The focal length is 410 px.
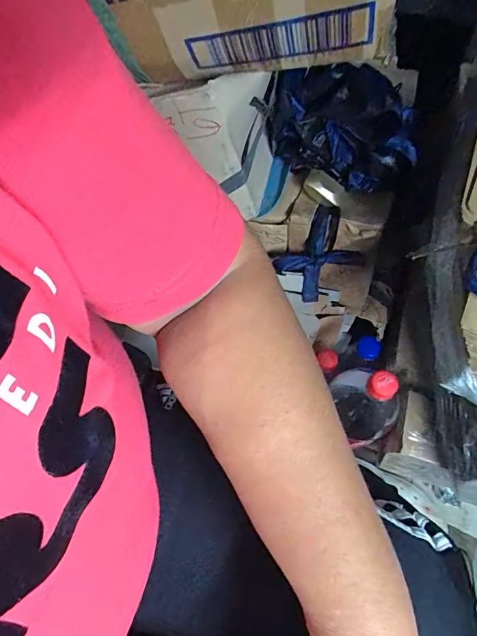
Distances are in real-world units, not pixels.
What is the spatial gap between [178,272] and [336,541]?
143mm

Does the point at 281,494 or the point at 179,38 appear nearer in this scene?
the point at 281,494

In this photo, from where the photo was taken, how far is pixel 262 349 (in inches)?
8.13

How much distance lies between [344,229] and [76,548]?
40.0 cm

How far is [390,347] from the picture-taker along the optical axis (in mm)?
609

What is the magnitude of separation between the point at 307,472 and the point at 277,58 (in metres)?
0.360

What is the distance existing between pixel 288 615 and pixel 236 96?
0.418m

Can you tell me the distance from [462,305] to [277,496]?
0.746ft

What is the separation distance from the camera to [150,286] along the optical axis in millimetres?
202

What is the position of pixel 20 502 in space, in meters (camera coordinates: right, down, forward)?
(-0.069, 0.058, 0.130)

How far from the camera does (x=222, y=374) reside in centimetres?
20.8

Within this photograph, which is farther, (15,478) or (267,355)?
(267,355)

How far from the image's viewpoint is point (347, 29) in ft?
1.133

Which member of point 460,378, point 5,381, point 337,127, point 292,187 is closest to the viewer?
point 5,381

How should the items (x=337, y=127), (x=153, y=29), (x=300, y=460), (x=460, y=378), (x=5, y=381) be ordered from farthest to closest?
(x=337, y=127) → (x=153, y=29) → (x=460, y=378) → (x=300, y=460) → (x=5, y=381)

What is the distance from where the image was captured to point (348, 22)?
0.336 meters

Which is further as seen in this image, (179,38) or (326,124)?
(326,124)

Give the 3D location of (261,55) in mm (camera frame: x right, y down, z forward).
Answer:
(21, -239, 376)

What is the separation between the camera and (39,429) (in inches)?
5.31

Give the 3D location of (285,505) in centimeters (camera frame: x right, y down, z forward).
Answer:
(2.2, 8.8, 19.4)

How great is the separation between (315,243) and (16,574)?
43.2 centimetres

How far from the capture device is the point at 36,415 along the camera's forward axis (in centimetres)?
13.4

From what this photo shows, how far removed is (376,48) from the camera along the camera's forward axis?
368 millimetres
